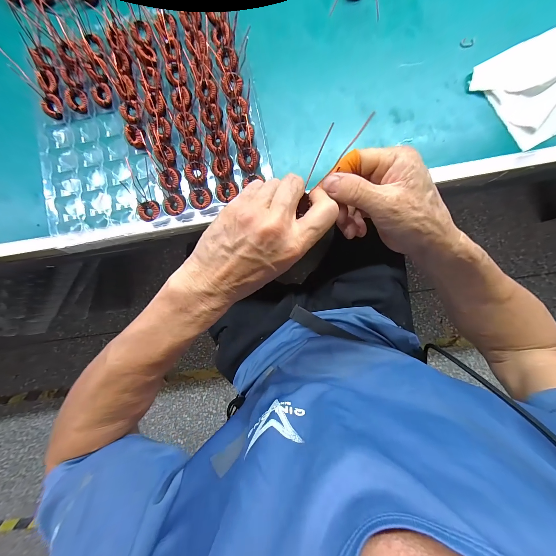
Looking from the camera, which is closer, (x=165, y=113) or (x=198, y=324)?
(x=198, y=324)

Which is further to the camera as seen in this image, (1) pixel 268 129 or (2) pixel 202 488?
(1) pixel 268 129

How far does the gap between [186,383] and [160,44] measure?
3.452 feet

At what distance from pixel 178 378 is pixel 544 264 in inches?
62.29

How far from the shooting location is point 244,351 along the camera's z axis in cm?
42.9

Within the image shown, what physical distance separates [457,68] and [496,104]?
0.217ft

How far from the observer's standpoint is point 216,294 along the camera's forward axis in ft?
0.621

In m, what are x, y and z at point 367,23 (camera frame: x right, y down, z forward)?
(0.117, -0.333, 0.307)

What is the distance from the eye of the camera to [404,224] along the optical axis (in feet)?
0.626

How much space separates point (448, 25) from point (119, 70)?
43.0cm

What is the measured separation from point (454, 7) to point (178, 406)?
1.312m

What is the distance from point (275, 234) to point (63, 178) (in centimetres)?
34.2

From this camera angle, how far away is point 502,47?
0.949 ft

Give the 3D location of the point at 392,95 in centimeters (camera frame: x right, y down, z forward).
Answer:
(14.5, -23.3, 29.9)

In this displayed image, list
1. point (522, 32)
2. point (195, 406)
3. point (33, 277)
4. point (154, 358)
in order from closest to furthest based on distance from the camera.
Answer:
point (154, 358) → point (522, 32) → point (33, 277) → point (195, 406)

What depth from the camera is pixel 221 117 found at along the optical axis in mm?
297

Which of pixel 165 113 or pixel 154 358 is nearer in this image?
pixel 154 358

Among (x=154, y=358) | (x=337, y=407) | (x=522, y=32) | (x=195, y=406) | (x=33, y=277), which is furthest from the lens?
(x=195, y=406)

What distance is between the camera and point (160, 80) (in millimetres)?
304

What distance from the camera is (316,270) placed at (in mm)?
524

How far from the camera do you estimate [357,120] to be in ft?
0.990

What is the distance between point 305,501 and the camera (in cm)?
16.4

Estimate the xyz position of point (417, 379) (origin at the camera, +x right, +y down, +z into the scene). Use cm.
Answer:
(15.2, 11.0, 25.5)
